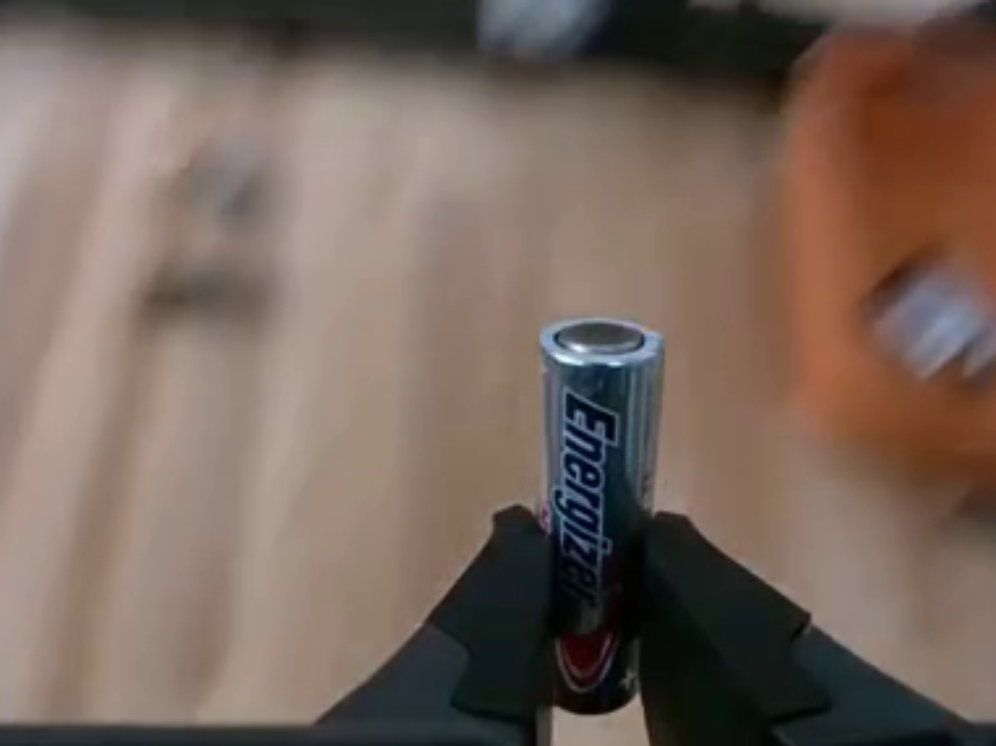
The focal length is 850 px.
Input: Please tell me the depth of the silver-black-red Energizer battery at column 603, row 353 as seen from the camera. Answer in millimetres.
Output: roughly 92 millimetres
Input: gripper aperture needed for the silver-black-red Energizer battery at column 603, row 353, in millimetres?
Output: roughly 12 millimetres
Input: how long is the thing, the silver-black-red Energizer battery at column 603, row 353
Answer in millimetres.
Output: roughly 49 millimetres
